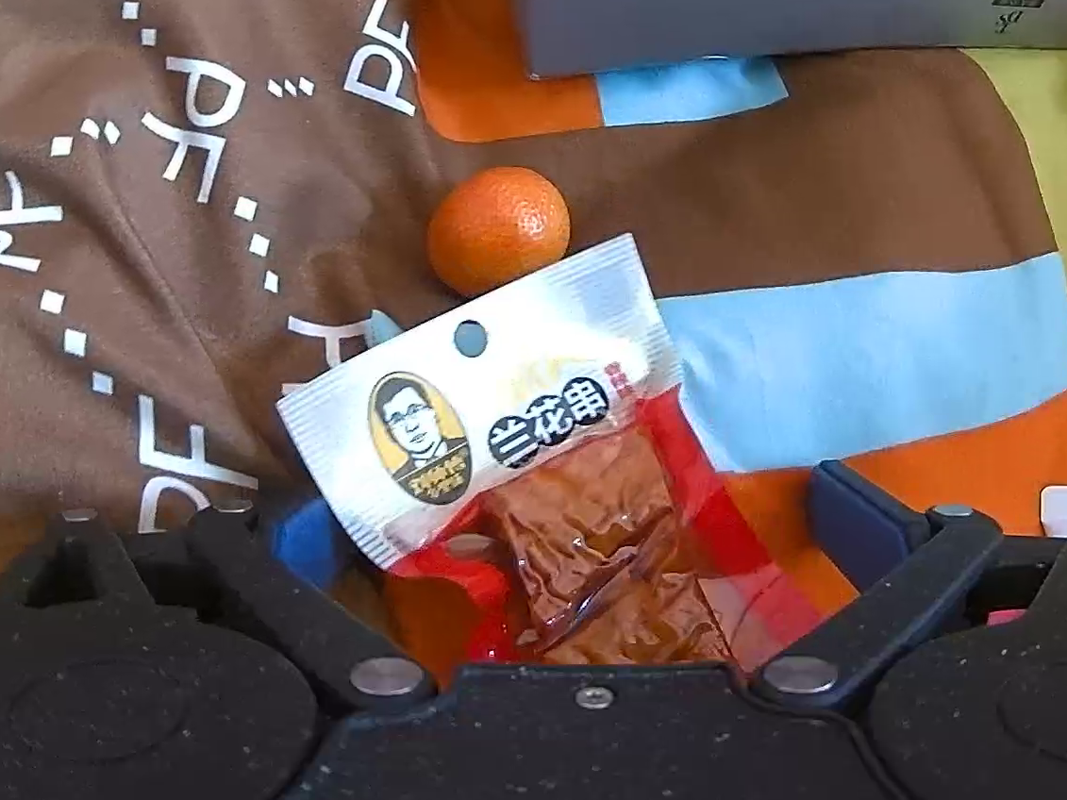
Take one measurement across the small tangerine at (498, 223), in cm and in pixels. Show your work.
Real span ~ 3.6 cm
Endpoints: (427, 253), (565, 197)
Apparent span = sqrt((565 - 427)**2 + (253 - 197)**2) = 149 px
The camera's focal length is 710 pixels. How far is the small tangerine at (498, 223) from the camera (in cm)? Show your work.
Distance from the camera = focal length * real span / apparent span = 710 * 3.6 / 149 = 17.2 cm
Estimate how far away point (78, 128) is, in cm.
11.5
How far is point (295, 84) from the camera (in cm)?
16.4
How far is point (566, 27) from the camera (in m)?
0.18
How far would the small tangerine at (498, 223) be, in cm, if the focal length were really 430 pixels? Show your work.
Distance from the camera = focal length * real span / apparent span = 430 * 3.6 / 149 = 10.4 cm
